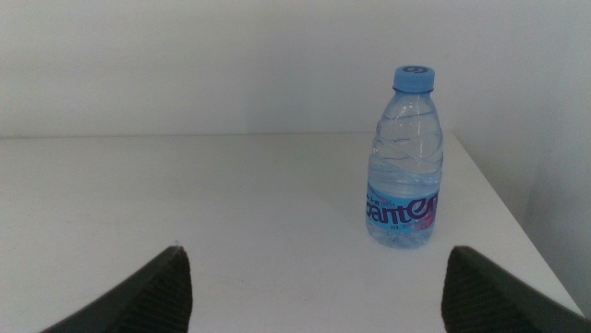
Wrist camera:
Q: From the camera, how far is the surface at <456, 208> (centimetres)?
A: ~45.8 centimetres
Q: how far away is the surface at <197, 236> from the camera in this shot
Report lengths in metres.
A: ~0.424 metres
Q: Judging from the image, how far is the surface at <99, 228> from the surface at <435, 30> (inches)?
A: ~19.1 inches
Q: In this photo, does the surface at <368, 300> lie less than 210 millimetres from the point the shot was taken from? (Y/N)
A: N
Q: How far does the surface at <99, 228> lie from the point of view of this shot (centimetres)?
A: ~44.0 centimetres
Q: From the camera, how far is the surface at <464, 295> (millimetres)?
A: ~104 millimetres
